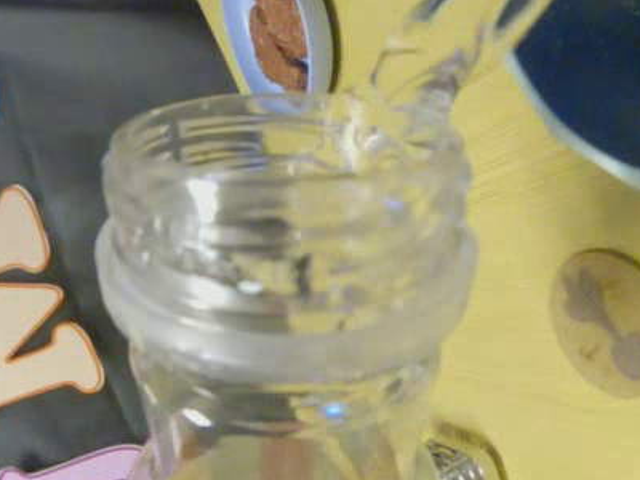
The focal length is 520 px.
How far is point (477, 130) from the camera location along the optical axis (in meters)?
0.291

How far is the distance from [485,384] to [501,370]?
3.3 cm

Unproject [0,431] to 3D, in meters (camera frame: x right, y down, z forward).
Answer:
(-0.477, 0.320, 0.630)

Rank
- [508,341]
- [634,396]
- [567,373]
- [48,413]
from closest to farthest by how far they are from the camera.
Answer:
[634,396] < [567,373] < [508,341] < [48,413]

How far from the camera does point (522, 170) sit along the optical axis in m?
0.268

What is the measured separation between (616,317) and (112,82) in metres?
0.734

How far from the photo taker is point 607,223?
223 millimetres

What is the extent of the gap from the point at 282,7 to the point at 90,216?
17.80 inches

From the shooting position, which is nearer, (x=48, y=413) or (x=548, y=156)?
(x=548, y=156)

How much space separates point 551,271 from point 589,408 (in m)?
0.102

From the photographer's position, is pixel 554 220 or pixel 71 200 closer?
pixel 554 220

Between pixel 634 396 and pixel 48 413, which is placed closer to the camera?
pixel 634 396

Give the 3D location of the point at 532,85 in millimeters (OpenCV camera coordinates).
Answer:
(51, -43, 114)

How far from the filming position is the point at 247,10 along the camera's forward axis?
1.523 feet

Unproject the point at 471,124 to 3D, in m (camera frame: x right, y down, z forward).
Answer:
(0.089, -0.079, 0.295)

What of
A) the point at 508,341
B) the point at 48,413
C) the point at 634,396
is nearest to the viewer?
the point at 634,396

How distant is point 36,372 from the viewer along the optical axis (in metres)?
0.653

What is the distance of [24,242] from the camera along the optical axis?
2.187 ft

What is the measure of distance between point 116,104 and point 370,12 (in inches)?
20.00

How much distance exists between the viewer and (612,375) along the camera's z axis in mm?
248

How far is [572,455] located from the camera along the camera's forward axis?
0.983 ft

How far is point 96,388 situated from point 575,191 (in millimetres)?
678

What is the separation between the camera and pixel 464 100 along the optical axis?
28.9cm
